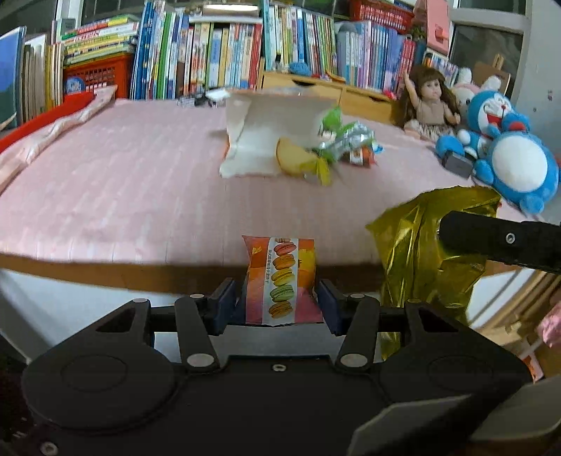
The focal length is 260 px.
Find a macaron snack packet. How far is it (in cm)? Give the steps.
Pixel: (281, 271)
Edges: (246, 281), (313, 280)
Span in the image = sqrt((313 - 246)^2 + (281 - 280)^2) = 67 px
Actual span: about 3.5 cm
Depth = focal length * actual span / span in the image = 260 * 3.5 / 67 = 13.6 cm
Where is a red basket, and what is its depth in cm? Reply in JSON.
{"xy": [388, 14], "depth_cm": 59.0}
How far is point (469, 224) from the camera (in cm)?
9.4
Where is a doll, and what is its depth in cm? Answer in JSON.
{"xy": [431, 113], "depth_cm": 63.8}
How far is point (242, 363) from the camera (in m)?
0.06
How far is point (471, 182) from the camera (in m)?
0.46
